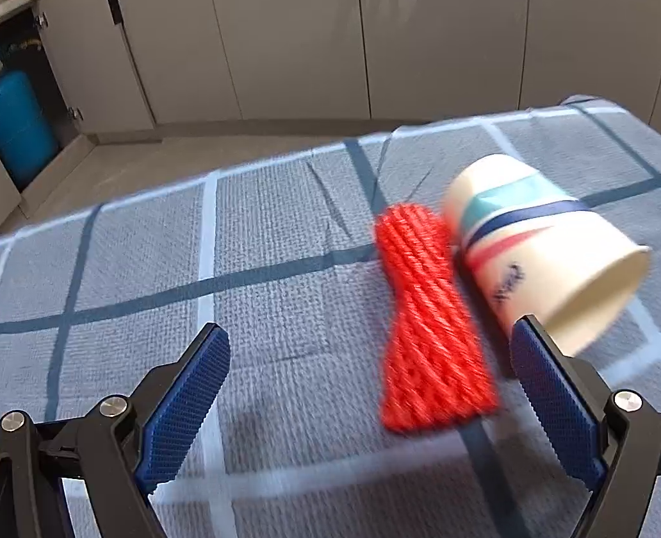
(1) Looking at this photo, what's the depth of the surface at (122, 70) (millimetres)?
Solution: About 1133 millimetres.
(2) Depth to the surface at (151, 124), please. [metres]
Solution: About 1.298 metres.
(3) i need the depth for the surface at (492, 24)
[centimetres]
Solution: About 77.0 centimetres.
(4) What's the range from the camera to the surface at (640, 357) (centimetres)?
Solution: About 14.1 centimetres.
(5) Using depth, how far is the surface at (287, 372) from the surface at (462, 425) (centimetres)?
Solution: About 7.7 centimetres.
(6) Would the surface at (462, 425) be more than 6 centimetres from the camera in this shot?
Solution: Yes.
